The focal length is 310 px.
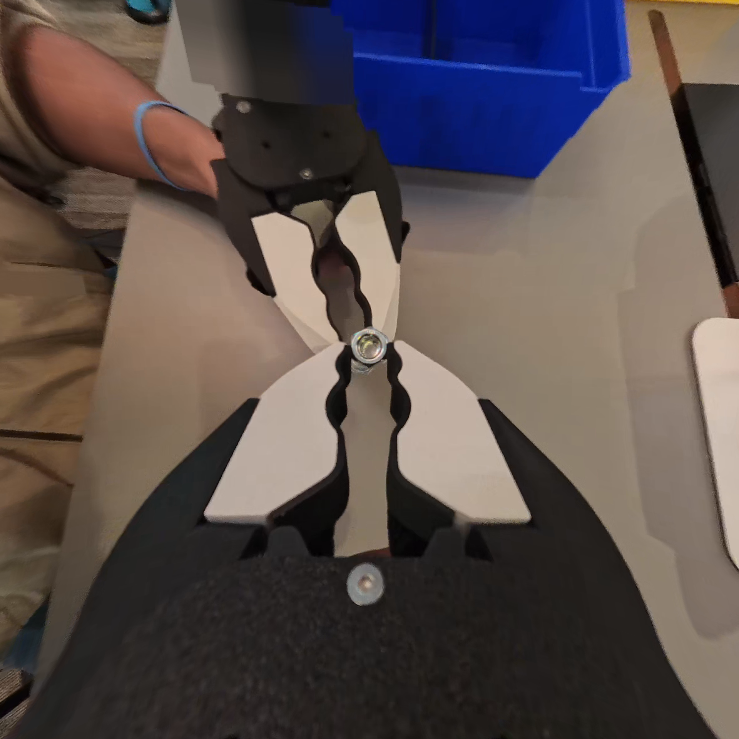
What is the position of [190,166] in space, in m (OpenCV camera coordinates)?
(-0.140, -0.159, 0.242)

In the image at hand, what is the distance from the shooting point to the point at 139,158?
264 millimetres

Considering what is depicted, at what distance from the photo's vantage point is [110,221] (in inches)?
44.73

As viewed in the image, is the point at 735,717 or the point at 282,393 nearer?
the point at 282,393

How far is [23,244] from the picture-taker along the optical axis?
10.48 inches

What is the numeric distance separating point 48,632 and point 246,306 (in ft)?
0.922

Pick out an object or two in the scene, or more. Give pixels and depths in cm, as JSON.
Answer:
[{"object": "nut", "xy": [368, 347], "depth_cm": 14.2}]

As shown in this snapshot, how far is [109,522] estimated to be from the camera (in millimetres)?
241

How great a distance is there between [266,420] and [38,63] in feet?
1.218

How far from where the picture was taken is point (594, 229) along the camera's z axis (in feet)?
1.039

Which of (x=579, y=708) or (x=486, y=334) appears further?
(x=486, y=334)

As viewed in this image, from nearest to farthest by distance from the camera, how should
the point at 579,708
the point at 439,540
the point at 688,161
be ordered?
the point at 579,708 < the point at 439,540 < the point at 688,161

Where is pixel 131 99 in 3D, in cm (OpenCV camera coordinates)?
(-18.9, -21.4, 24.6)

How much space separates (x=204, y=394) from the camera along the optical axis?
0.266 m

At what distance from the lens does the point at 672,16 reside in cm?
38.9

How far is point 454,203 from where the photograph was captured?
31.9 centimetres

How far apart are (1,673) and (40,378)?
117.5cm

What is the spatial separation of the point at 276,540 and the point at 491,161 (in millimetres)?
373
